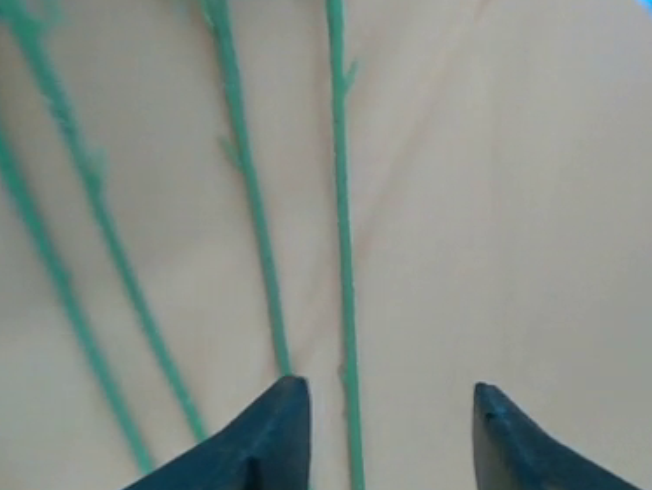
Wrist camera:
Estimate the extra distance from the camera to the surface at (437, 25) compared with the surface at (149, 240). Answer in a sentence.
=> It's 5.8 cm deeper.
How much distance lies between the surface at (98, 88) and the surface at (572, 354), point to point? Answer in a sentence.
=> The distance is about 23.1 cm.
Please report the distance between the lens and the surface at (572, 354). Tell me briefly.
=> Roughly 30.7 cm from the viewpoint.
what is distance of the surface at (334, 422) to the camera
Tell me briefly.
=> 27.1 cm from the camera.
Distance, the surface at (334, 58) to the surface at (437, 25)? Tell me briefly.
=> Estimated: 5.7 cm.
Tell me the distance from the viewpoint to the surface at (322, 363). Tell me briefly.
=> Looks like 27.5 cm.
